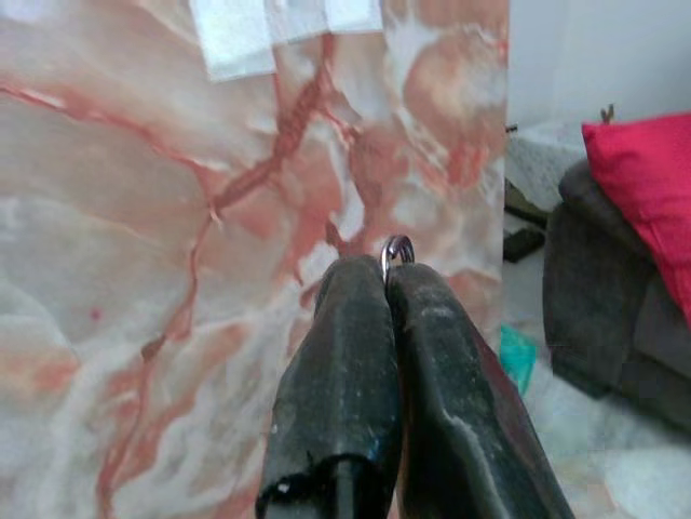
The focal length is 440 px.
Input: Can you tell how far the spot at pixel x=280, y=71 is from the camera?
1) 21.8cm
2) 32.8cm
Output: 1
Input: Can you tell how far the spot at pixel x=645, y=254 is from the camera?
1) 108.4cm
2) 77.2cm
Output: 2
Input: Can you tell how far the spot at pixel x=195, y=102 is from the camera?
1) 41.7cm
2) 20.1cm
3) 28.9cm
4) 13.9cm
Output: 2
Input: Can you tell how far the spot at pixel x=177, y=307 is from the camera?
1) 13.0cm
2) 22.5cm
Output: 2
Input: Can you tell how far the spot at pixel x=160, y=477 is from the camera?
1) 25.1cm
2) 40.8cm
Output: 1
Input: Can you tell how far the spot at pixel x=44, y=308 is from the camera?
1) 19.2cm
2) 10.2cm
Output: 1
